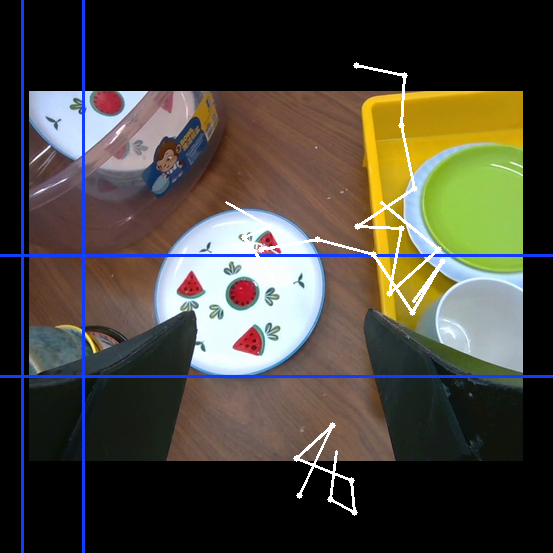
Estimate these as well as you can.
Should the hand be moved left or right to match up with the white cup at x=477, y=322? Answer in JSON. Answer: {"value": "right"}
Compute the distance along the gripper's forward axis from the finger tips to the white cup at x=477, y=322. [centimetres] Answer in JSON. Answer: {"value_cm": 7.8}
